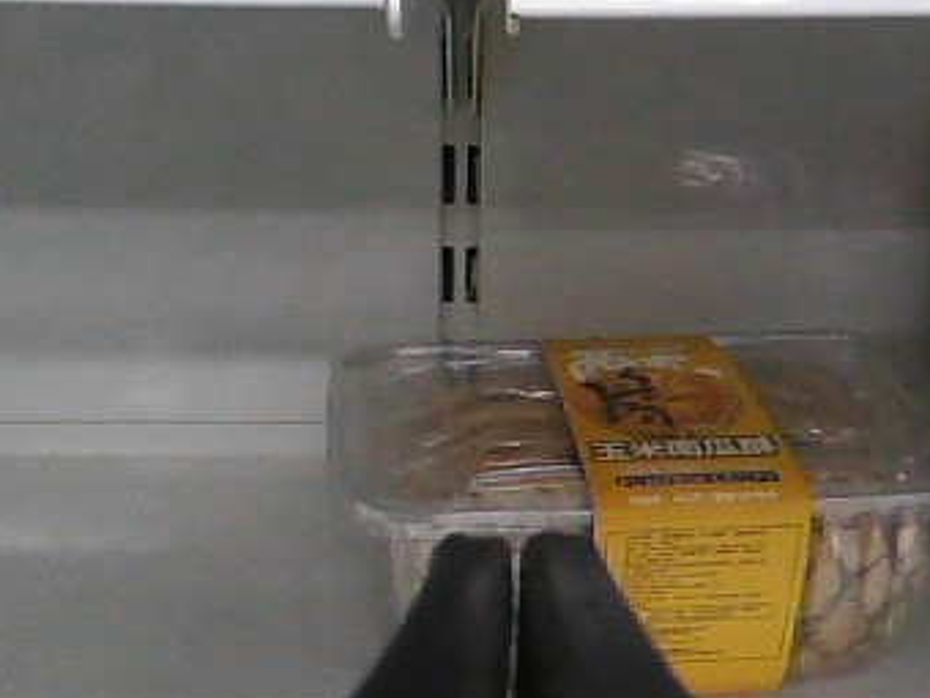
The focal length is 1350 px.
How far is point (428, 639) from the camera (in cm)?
9.5
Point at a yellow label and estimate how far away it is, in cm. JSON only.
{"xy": [693, 474], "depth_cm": 45.0}
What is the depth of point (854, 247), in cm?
63.7
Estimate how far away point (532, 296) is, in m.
0.65
